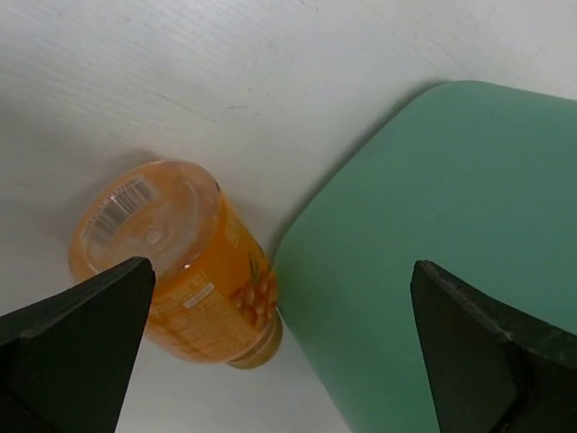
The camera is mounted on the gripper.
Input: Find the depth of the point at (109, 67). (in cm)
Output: 18.7
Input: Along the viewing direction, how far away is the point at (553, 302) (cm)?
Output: 14.9
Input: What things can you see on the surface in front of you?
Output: An orange bottle and a green object.
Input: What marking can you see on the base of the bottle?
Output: There is a barcode on it.
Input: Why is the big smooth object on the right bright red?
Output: It isn't red; the big smooth object on the right is green.
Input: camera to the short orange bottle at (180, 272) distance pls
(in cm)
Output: 16.0
